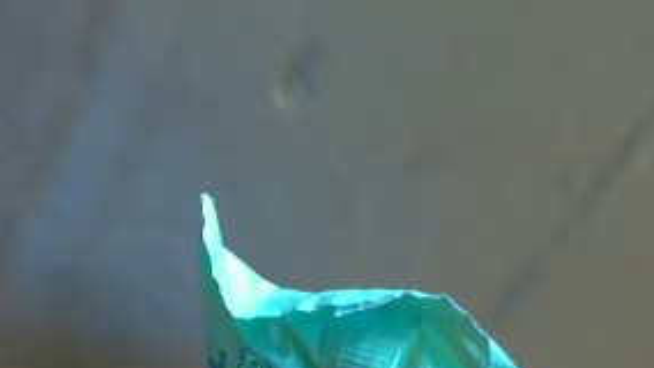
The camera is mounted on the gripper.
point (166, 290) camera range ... 23.6 centimeters.
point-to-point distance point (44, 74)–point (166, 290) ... 7.2 centimeters.
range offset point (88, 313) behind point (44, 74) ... 3.8 centimeters.
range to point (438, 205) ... 22.7 centimeters.
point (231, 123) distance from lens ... 20.9 centimeters.
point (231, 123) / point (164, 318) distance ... 7.1 centimeters.
